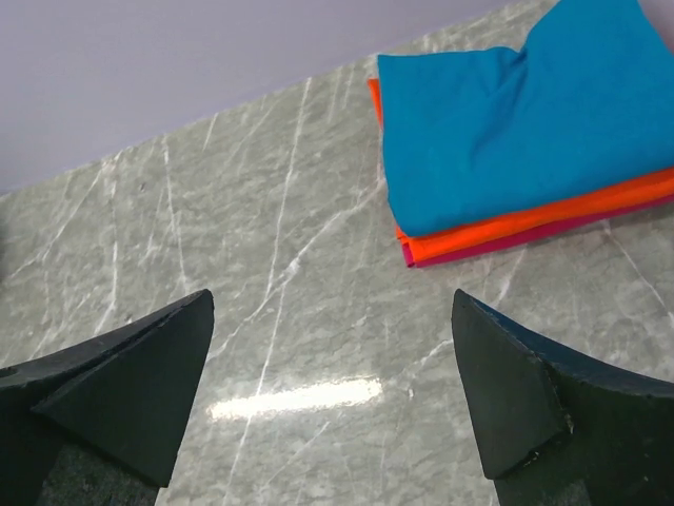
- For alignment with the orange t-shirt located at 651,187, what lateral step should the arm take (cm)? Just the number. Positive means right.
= 24.3
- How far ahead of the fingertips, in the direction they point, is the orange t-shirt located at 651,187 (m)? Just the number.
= 0.164
